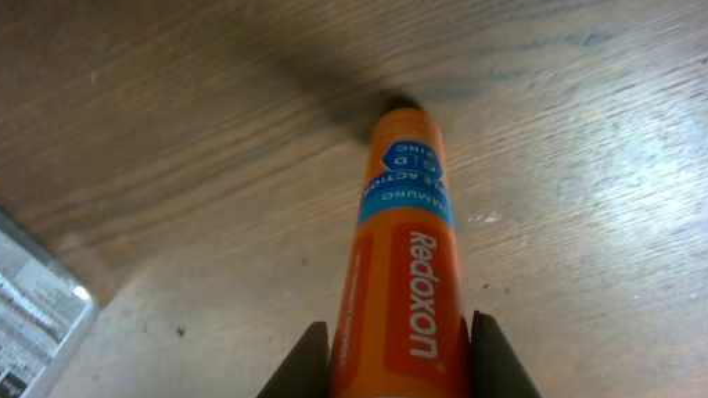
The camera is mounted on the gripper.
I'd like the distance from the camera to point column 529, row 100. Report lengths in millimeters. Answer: 171 millimeters
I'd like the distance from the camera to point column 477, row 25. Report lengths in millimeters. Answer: 158 millimeters
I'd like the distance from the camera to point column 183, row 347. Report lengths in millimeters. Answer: 259 millimeters
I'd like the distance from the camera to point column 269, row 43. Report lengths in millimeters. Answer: 166 millimeters
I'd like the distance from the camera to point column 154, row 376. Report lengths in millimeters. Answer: 275 millimeters
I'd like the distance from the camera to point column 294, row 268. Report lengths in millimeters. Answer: 223 millimeters
